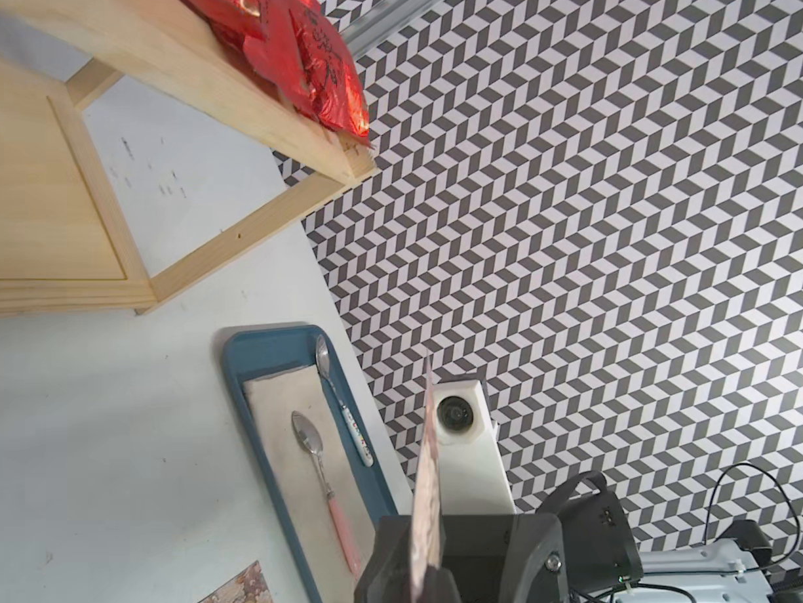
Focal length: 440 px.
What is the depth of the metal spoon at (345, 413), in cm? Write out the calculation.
Real size ≈ 18.1 cm
Edges: (316, 341), (367, 466)
Apparent size = √((367 − 316)² + (466 − 341)²) = 135 px
Depth = focal length × real size ÷ apparent size = 440 × 18.1 ÷ 135 = 59.0 cm
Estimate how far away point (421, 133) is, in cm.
70.5
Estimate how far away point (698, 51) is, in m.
0.592
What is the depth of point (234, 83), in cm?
19.3
